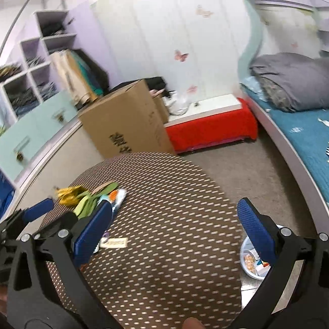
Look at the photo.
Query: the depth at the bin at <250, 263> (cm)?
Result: Approximately 58.8 centimeters
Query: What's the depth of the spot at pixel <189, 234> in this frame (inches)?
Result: Approximately 8.5 inches
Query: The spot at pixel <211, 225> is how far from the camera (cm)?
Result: Approximately 21.2 centimeters
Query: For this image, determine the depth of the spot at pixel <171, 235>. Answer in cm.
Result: Approximately 22.6 centimeters
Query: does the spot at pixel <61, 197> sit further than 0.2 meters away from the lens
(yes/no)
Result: Yes
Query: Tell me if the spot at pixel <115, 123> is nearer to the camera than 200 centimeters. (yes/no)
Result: Yes
